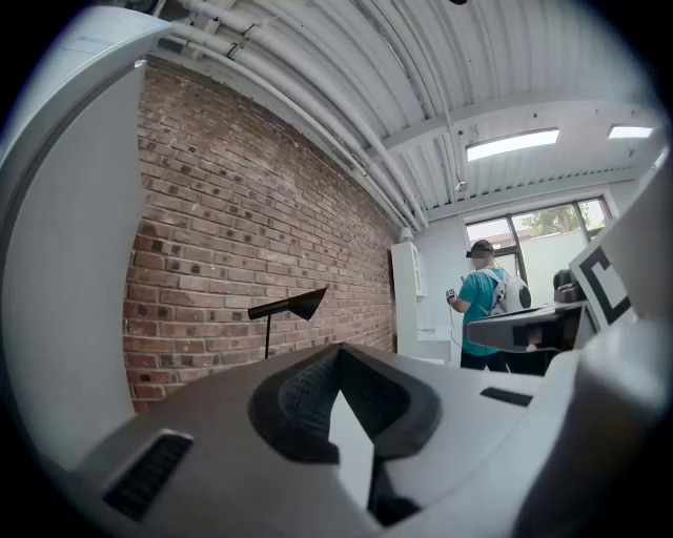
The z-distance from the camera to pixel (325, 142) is 124.6 centimeters.
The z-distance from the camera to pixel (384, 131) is 132.7 centimeters.
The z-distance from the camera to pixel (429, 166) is 175.7 centimeters.
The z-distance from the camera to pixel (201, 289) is 48.9 centimeters.
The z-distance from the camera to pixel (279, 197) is 82.7 centimeters.
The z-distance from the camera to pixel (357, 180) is 165.2 centimeters.
